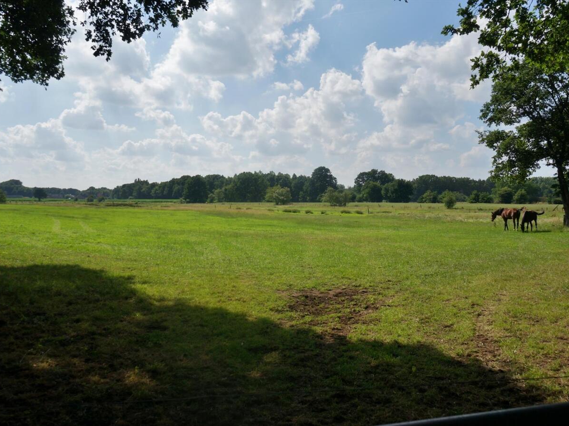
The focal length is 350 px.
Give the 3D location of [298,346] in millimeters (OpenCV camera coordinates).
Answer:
(283, 2770, 7261)

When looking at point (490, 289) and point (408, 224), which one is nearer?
point (490, 289)

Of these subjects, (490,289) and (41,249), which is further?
(41,249)

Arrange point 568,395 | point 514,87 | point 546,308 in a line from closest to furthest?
point 568,395, point 546,308, point 514,87

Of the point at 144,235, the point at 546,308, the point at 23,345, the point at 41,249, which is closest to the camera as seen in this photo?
the point at 23,345

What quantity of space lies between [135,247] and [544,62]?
20978 millimetres

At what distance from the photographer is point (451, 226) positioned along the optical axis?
4050 centimetres

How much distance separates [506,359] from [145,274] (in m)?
11.8

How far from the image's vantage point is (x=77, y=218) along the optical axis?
44470 millimetres

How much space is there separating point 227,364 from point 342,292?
614 centimetres

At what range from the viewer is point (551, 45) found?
11.1 meters

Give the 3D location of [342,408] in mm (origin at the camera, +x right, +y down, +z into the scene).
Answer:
(827, 2779, 4976)

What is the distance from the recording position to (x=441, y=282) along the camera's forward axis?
12677 mm

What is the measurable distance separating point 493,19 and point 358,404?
12.3 meters

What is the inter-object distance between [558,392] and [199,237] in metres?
24.5

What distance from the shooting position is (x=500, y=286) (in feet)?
38.8

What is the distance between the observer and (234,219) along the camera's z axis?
51.6 metres

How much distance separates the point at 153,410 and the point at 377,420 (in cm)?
302

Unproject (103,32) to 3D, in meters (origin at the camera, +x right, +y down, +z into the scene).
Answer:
(-5.26, -5.25, 10.33)

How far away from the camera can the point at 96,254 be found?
17.5m

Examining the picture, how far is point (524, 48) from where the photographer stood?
11381 millimetres

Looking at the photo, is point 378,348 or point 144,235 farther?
point 144,235

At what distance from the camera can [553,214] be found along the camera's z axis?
50.1 m
